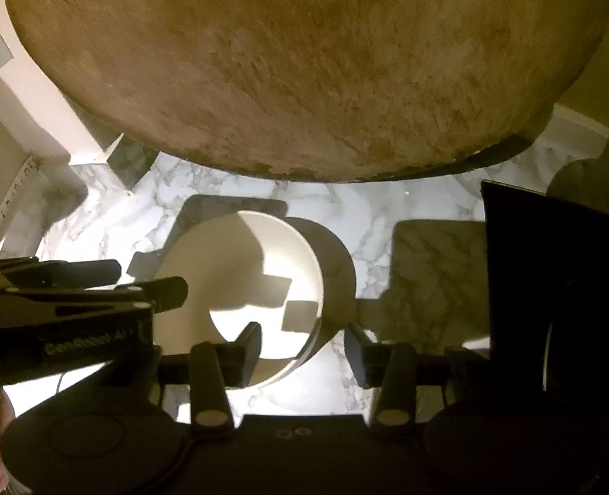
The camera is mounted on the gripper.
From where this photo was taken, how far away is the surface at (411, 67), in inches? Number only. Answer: 5.8
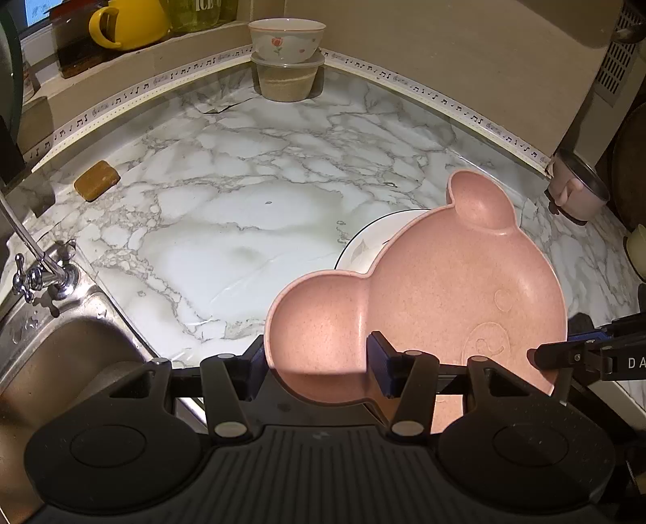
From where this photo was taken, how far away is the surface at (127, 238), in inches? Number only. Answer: 9.6
